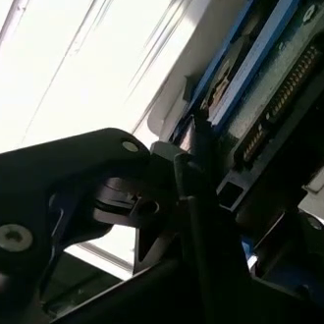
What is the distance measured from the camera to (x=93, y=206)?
0.103 m

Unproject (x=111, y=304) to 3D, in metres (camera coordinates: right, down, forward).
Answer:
(-0.009, 0.025, 0.069)

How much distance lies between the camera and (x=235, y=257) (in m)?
0.081

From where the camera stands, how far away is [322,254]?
10.2 cm

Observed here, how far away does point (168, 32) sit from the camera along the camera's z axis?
0.249 meters

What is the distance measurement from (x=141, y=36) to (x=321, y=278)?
0.202 meters

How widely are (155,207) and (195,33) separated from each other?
164 millimetres

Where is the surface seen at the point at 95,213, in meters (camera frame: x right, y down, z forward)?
(-0.017, 0.014, 0.104)

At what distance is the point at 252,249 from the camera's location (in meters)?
0.125

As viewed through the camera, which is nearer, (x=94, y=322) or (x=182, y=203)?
(x=94, y=322)

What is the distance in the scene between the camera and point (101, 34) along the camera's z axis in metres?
0.256

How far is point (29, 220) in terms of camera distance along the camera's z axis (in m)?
0.076

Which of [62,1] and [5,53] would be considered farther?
[5,53]

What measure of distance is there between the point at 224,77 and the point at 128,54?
3.77 inches

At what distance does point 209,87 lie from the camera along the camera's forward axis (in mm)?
205

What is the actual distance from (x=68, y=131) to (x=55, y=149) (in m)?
0.202

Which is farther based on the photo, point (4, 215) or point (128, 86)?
point (128, 86)
